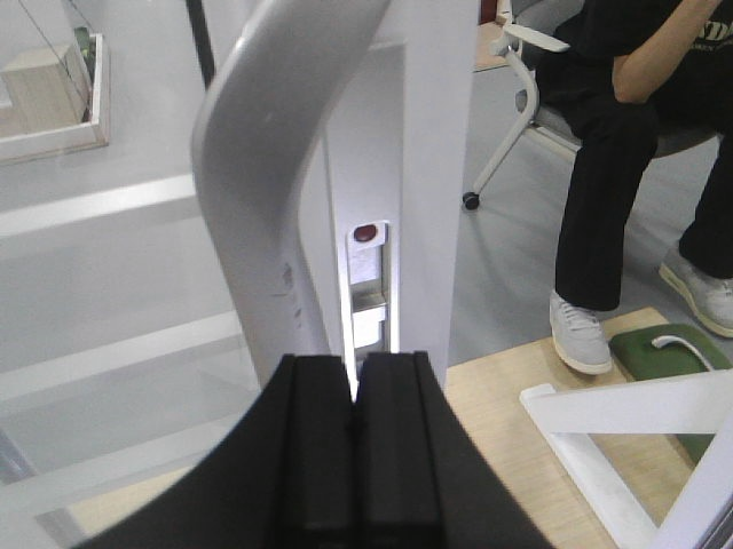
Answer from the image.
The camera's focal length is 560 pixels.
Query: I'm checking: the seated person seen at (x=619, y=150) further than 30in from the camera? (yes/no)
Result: yes
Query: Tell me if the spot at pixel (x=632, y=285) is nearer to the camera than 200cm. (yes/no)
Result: yes
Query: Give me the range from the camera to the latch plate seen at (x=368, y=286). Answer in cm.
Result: 21.7
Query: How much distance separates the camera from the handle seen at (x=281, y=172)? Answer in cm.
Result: 11.4
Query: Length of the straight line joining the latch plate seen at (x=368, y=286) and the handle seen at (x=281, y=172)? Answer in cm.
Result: 10.9
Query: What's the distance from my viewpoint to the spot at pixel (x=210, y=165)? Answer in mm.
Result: 110
